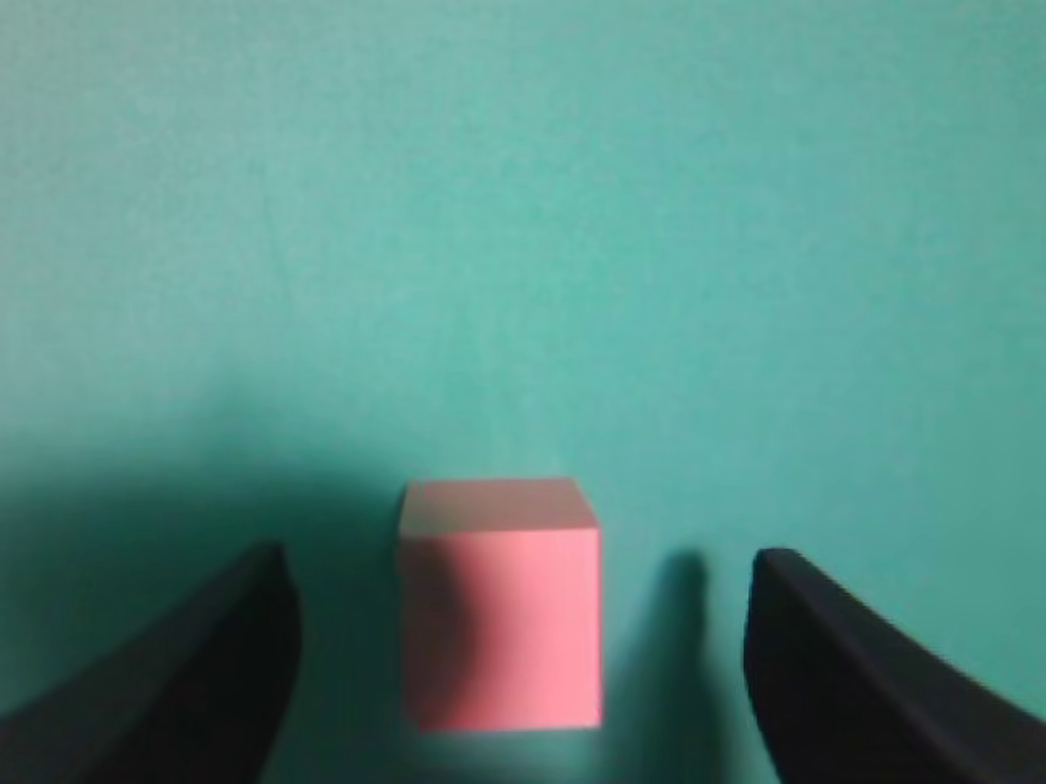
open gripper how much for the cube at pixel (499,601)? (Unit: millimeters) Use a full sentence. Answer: The cube at pixel (499,601) measures 29 mm across.
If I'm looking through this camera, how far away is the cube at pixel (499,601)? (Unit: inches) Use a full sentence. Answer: Looking through the camera, the cube at pixel (499,601) is about 4.7 in away.
